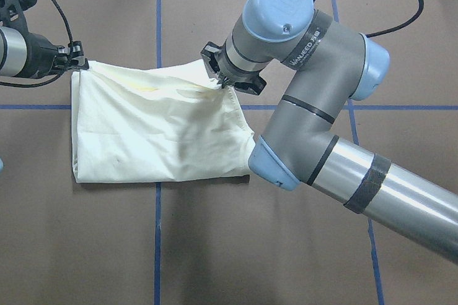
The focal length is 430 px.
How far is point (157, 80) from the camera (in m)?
0.85
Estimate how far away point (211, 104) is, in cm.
86.2
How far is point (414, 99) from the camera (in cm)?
90.8
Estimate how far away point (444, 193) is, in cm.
51.3
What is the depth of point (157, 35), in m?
0.96
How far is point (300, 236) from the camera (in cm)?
80.7
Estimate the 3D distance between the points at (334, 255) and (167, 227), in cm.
31.1
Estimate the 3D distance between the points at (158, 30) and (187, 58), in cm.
9.9
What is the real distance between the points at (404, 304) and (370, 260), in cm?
9.0
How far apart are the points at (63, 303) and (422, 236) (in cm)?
56.9
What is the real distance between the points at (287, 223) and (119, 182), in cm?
32.7
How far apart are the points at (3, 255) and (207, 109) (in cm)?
47.6
